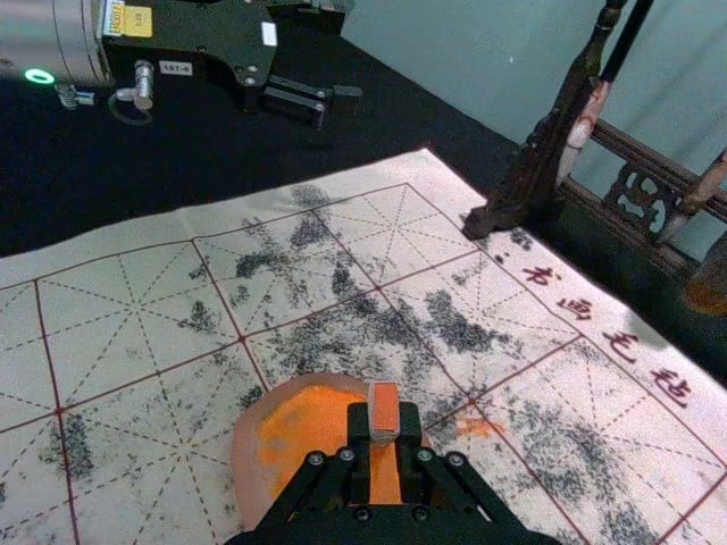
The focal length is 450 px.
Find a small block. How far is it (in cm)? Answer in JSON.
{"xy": [383, 410], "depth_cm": 15.3}
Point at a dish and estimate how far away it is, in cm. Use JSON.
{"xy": [270, 445], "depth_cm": 21.3}
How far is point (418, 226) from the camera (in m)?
0.366
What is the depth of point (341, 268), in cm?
32.2
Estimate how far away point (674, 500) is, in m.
0.224
